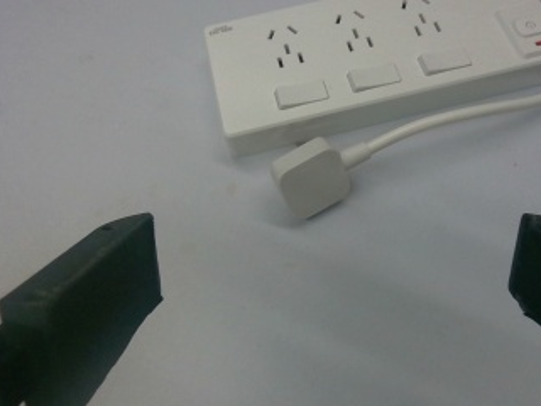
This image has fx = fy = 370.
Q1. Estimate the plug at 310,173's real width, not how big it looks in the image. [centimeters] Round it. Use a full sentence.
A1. To fit around the plug at 310,173, the fingers should spread 4 cm.

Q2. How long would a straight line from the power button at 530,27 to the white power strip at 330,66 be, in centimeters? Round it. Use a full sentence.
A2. The estimated distance from the white power strip at 330,66 to the power button at 530,27 is 12 cm.

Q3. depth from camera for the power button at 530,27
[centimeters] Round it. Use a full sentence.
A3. Looking through the camera, the power button at 530,27 is about 22 cm away.

